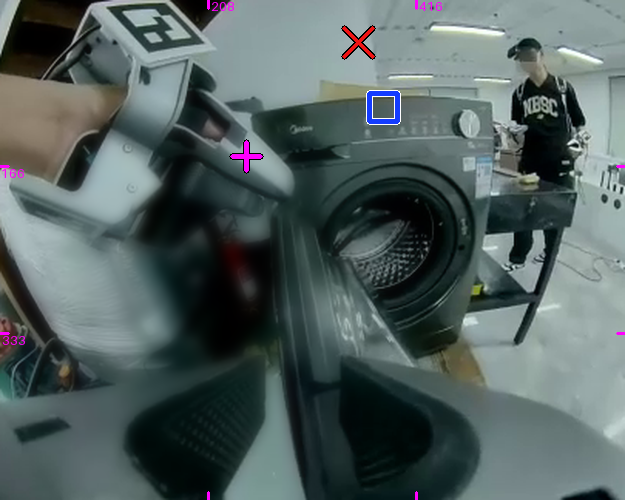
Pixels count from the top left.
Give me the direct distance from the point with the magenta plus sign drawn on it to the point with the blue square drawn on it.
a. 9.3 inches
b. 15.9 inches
b.
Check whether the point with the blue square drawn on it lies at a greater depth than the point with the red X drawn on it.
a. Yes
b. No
b.
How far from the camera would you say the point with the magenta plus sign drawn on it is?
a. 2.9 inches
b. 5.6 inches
b.
